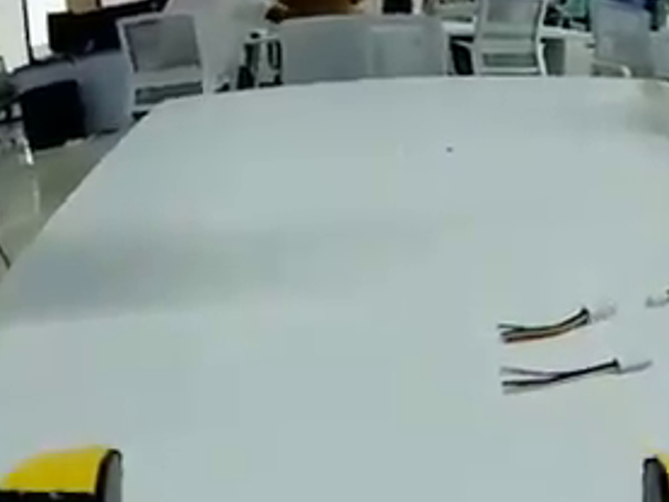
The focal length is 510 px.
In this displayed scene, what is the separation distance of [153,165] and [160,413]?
1.645 ft

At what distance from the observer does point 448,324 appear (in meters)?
0.338

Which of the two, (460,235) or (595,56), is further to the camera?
(595,56)

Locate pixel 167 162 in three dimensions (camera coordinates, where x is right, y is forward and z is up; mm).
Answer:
(-244, 707, 124)

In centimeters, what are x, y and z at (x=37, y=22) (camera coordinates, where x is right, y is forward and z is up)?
(-357.8, 482.2, 257.8)

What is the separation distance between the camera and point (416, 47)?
1325 mm

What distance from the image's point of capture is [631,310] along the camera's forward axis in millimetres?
325

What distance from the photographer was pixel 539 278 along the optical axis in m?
0.377

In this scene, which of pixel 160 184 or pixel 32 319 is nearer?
pixel 32 319

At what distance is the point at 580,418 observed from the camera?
0.247 m

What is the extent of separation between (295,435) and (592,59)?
10.316 ft

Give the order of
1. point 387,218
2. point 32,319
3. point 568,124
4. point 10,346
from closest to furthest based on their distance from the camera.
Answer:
1. point 10,346
2. point 32,319
3. point 387,218
4. point 568,124

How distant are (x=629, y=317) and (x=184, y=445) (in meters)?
0.304

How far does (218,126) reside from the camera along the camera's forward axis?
0.878 meters

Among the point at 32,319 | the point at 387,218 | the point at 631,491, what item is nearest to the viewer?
the point at 631,491

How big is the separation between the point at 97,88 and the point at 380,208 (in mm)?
4189

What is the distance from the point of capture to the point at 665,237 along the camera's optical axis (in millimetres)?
414

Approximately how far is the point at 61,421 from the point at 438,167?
0.498 m

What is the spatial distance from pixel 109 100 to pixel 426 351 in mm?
4328

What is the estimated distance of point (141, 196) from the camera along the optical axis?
1.941ft

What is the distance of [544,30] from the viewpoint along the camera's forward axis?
117.56 inches

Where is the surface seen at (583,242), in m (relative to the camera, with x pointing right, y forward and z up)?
(0.223, 0.421, 0.006)

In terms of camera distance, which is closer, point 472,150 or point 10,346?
point 10,346
